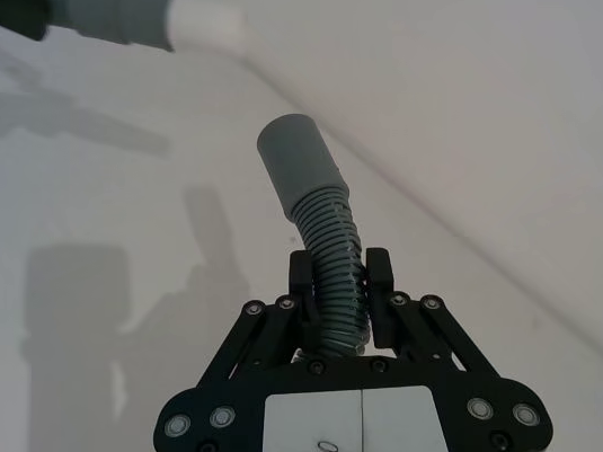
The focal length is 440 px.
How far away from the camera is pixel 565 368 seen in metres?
0.346

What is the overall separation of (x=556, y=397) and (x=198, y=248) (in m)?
0.285

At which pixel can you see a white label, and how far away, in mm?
[355, 436], 92 mm

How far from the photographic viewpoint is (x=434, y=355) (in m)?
0.124

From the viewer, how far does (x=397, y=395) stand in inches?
3.97

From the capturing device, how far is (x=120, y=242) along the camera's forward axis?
0.264 m

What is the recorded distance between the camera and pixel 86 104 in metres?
0.310

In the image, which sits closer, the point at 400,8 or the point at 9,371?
the point at 9,371

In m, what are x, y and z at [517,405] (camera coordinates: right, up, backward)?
(0.049, -0.041, -0.099)

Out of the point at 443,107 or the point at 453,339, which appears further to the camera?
the point at 443,107

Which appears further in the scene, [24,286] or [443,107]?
[443,107]

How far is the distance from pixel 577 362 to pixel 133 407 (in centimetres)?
34.0

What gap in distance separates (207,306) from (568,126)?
310 mm

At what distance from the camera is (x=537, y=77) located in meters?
0.339

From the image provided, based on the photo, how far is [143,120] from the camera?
32.1 centimetres

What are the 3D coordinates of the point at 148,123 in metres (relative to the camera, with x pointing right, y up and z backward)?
(-0.110, 0.074, -0.321)

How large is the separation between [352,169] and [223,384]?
0.291 m

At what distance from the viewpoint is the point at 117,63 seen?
1.125 feet
